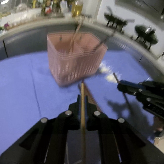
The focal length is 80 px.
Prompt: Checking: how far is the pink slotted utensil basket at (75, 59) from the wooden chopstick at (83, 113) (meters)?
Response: 0.116 m.

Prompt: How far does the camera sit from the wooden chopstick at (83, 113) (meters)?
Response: 0.085 m.

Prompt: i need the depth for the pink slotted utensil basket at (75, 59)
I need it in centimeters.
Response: 16.2 cm.

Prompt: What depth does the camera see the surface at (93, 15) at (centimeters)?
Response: 85.6 cm.

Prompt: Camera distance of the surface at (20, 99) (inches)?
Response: 6.2 in.

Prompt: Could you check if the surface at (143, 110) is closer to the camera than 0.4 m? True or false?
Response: True.

